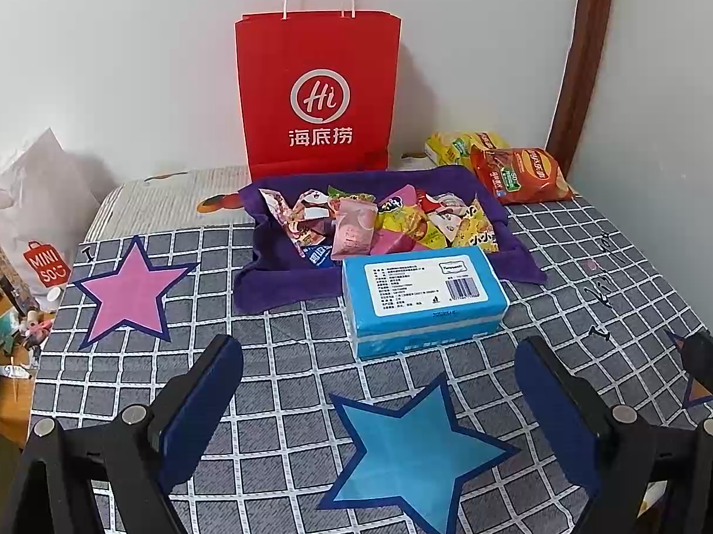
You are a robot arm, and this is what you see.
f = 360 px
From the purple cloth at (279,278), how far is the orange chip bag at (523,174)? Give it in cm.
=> Just about 43.5 cm.
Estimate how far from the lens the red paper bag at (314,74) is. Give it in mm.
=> Roughly 457 mm.
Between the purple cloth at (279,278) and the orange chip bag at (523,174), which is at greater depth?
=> The orange chip bag, by depth.
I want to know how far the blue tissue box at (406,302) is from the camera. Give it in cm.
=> Looks like 33.5 cm.
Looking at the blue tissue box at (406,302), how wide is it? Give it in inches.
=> Around 3.9 in across.
